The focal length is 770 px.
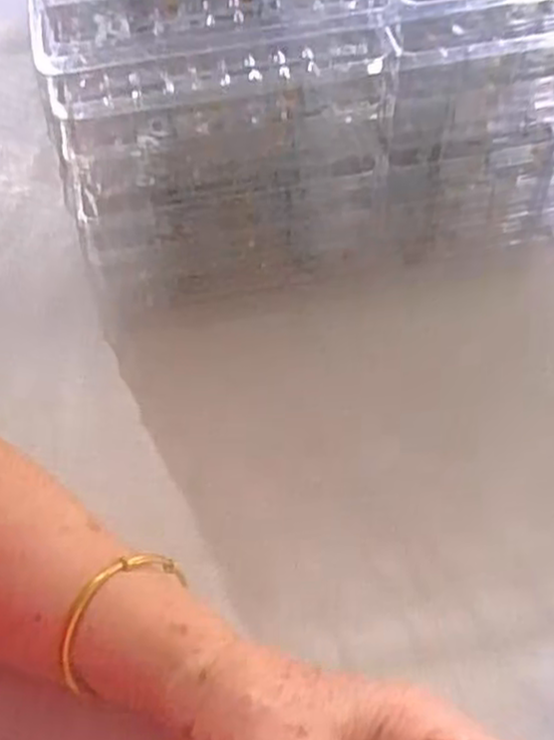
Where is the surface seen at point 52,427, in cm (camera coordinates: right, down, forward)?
(-12.9, 3.4, 43.4)

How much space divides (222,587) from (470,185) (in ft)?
0.90

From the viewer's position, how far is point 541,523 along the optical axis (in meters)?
0.39

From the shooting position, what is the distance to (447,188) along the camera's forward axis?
0.46 metres

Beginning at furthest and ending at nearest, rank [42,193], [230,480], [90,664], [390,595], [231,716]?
[42,193]
[230,480]
[390,595]
[90,664]
[231,716]

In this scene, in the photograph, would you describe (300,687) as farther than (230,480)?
No

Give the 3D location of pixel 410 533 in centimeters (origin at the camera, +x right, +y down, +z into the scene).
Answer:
(6.8, 8.5, 39.4)

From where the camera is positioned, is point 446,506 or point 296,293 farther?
point 296,293

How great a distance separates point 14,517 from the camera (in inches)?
12.57

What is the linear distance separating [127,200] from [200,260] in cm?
5.5

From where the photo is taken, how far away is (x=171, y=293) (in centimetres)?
46.3

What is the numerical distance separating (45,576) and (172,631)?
59mm

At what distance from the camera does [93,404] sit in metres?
0.44

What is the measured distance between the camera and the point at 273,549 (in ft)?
1.27

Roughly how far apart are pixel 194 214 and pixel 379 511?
19.4 centimetres

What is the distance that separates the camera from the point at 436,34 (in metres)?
0.40

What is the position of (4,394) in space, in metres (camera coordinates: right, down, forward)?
(-0.162, 0.015, 0.449)

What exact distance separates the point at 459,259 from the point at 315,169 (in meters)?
0.12

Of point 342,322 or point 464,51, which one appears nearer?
point 464,51

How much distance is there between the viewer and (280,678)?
0.885 feet

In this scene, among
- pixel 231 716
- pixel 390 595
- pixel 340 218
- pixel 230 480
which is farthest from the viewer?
pixel 340 218

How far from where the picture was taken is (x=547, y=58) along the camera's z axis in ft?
1.37

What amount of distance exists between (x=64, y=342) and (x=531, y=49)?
304 millimetres
